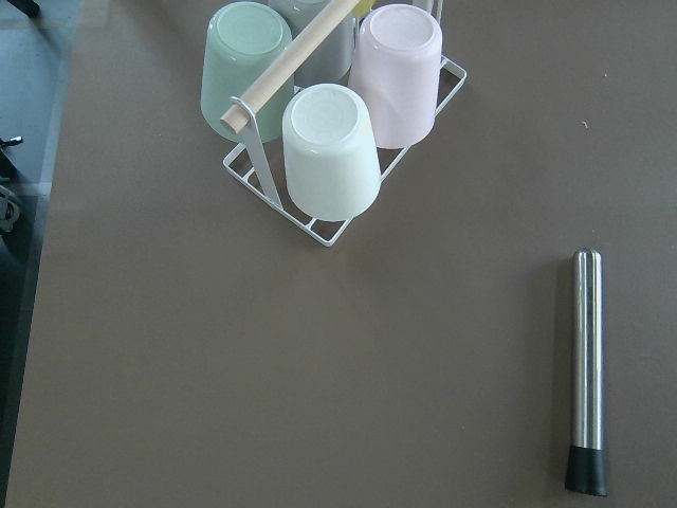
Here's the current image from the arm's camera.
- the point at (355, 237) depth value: 467 mm
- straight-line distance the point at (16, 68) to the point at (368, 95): 1605 mm
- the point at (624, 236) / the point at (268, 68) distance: 365 mm
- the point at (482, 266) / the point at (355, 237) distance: 122 mm
